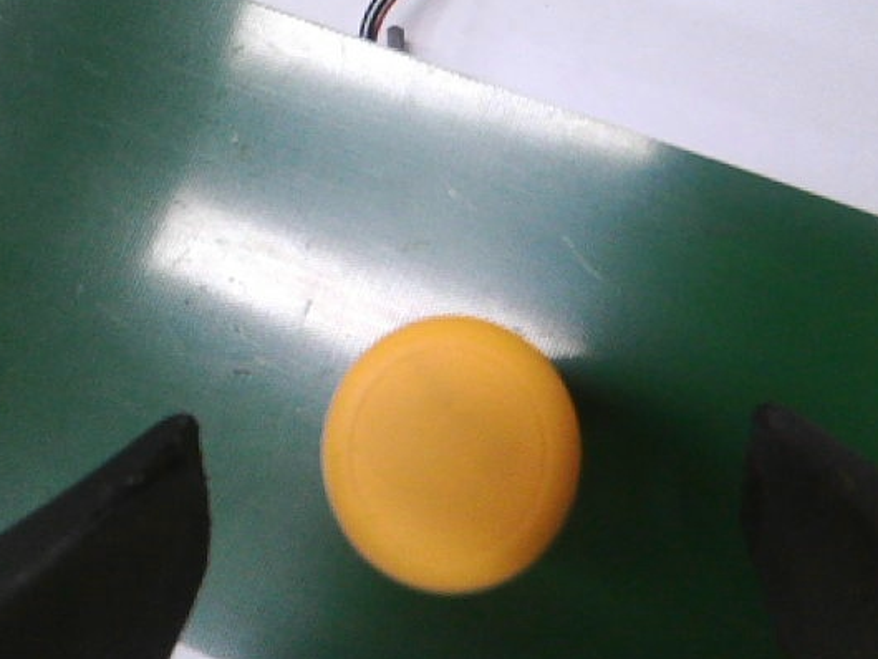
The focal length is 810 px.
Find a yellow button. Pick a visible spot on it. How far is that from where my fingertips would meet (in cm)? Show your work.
Where the fingertips would meet: pixel (492, 474), depth ~ 11.7 cm
Yellow button: pixel (453, 434), depth ~ 11.9 cm
Forward = object depth - fingertip depth = 11.9 - 11.7 = 0.2 cm
Right of the fingertips ~ -0.6 cm
Down from the fingertips ~ -0.5 cm
Distance = sqrt(forward**2 + right**2 + down**2) = sqrt(0.2**2 + (-0.6)**2 + (-0.5)**2) = 0.8 cm
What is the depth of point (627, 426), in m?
0.19
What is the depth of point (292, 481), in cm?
19.1
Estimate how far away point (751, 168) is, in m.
0.26
